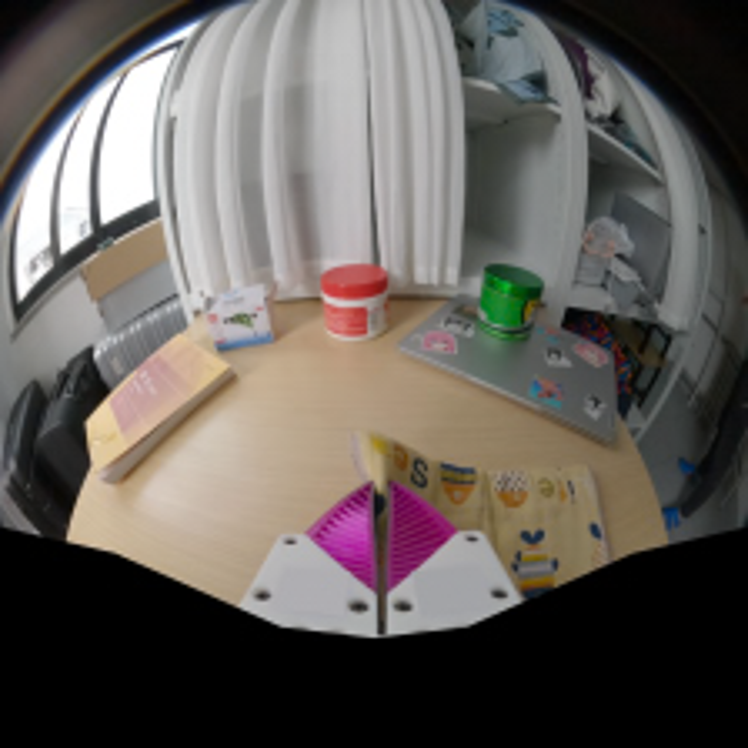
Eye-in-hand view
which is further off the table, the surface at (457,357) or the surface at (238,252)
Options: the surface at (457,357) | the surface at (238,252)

the surface at (238,252)

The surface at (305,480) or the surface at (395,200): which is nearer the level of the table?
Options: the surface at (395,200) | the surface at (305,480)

the surface at (305,480)

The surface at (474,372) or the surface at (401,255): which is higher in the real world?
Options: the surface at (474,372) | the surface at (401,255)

the surface at (401,255)

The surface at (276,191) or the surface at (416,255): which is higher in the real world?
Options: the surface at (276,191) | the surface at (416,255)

the surface at (276,191)

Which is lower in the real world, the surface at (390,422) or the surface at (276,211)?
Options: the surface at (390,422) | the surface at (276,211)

the surface at (390,422)

